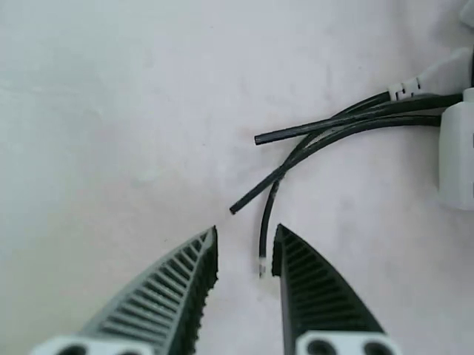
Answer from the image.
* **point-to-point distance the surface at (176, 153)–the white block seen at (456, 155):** 5.4 inches.
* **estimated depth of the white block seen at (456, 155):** 5.9 inches.
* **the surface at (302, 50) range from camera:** 7.2 inches.
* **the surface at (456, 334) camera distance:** 6.0 inches.
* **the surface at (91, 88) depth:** 8.0 inches.
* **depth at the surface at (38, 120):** 8.1 inches.
